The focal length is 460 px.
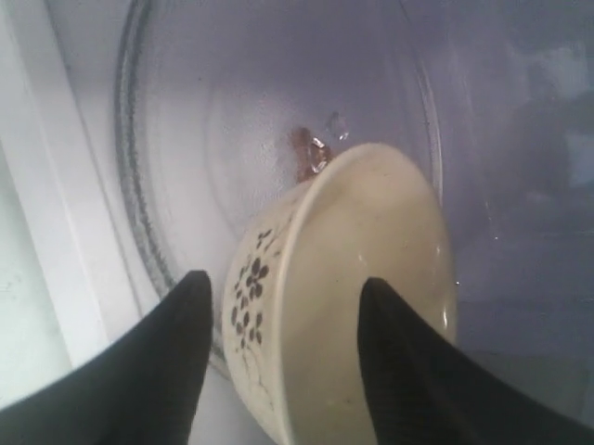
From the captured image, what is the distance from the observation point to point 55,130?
153mm

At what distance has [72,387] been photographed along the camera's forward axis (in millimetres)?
73

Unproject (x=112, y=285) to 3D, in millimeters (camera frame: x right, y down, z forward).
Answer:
(-63, 28, 158)

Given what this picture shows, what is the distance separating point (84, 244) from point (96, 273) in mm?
11

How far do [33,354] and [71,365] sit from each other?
0.01 metres

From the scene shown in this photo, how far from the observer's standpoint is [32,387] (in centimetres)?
16.6

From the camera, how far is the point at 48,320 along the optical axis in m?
0.17

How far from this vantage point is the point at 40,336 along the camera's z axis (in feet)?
0.56

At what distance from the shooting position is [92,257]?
15.6 cm

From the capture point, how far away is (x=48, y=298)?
177mm

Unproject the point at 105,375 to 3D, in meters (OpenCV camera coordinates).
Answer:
(-0.031, 0.028, 0.076)

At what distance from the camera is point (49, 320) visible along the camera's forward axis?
6.92 inches
